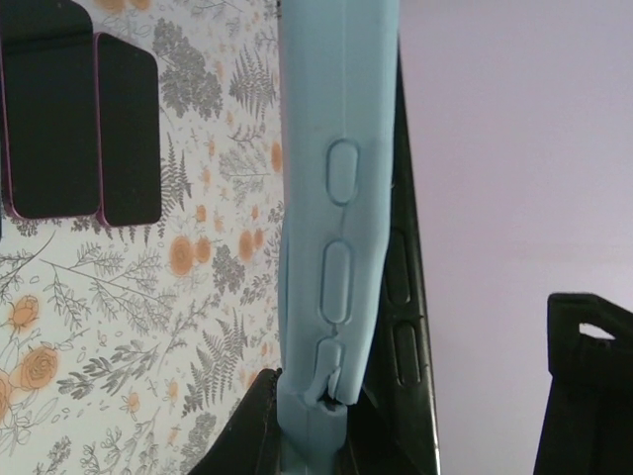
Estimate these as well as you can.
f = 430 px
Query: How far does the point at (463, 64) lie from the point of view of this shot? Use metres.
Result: 0.659
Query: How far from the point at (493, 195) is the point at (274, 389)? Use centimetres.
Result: 66.3
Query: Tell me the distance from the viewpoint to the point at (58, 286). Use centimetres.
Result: 28.5
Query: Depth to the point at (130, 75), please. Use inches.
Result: 13.3
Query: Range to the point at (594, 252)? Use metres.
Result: 0.646
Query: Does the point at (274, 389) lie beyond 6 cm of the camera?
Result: yes
